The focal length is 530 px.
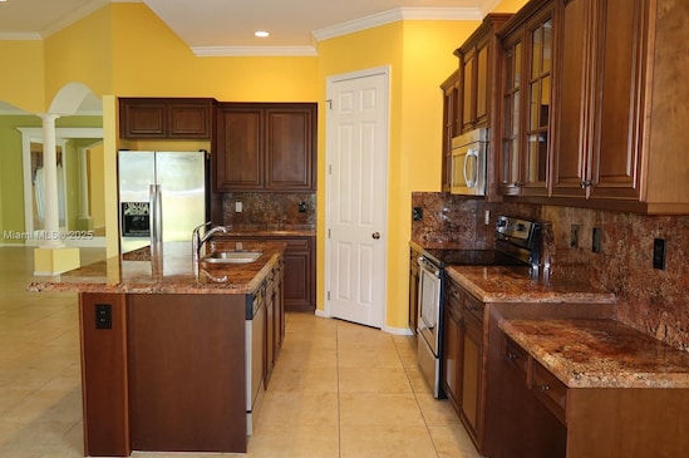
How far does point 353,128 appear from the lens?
17.4ft

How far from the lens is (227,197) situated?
637cm

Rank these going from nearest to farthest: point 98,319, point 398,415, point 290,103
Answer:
point 98,319, point 398,415, point 290,103

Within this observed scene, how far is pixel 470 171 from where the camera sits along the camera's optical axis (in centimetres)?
358

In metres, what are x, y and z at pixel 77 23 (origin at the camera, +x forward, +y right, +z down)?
(6.55, -3.32, -2.56)

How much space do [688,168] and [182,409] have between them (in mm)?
2484

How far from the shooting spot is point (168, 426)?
109 inches

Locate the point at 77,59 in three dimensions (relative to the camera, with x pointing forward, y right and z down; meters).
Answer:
(6.69, -3.39, -2.15)

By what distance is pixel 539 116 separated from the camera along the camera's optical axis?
269 cm

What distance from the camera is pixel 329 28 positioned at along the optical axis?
536cm

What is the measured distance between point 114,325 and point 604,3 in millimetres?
2595

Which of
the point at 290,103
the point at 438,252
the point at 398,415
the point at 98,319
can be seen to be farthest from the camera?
the point at 290,103

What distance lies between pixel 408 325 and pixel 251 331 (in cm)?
255

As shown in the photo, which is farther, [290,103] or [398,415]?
[290,103]

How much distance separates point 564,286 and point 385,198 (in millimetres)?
2551

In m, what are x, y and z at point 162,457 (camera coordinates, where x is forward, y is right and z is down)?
(2.73, -0.95, 1.19)

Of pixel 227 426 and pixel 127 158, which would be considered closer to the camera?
pixel 227 426

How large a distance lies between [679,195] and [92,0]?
647 cm

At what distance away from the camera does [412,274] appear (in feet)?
15.8

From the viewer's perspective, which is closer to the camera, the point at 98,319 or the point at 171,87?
the point at 98,319

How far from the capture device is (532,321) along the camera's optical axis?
94.9 inches

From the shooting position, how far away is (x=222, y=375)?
2736mm

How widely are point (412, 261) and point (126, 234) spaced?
3.16 meters
